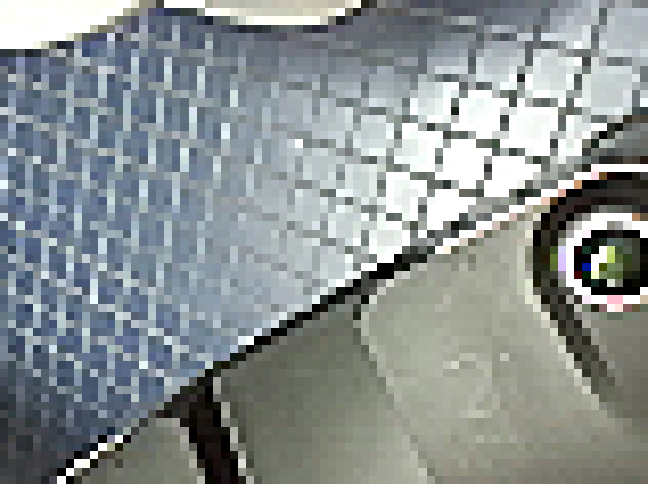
Along the camera's viewing axis, the spot at pixel <594, 438> is 42.2 cm out.
Measured from the camera, the spot at pixel <135, 381> sits behind the spot at pixel <389, 291> by 49.2 cm.
As the crow flies, the spot at pixel <28, 225> to the spot at pixel <36, 192> is 5.4 cm.
The distance between the lens and the spot at pixel <36, 192> is 102.0 cm.
In this photo, of the spot at pixel <28, 225> and the spot at pixel <455, 340>, the more distant one is the spot at pixel <28, 225>.
